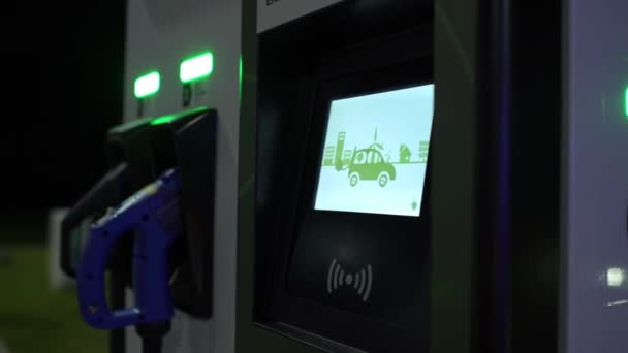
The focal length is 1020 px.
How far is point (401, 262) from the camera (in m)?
0.997
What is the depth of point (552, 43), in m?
0.861
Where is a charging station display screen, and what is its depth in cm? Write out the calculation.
Position in the image: (377, 153)
Edge pixels: (345, 211), (416, 86)
Apparent size = √((416 - 345)² + (211 - 86)²) = 144 px
Physical size ≈ 14.7 cm
Distance = focal length × physical size / apparent size = 1020 × 14.7 / 144 = 104.1 cm
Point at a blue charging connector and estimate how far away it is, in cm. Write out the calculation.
Position in the image: (147, 256)
Edge pixels: (105, 328), (171, 169)
Apparent size = √((171 - 105)² + (328 - 169)²) = 172 px
Physical size ≈ 21.9 cm
Distance = focal length × physical size / apparent size = 1020 × 21.9 / 172 = 129.9 cm
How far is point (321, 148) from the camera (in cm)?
113.9
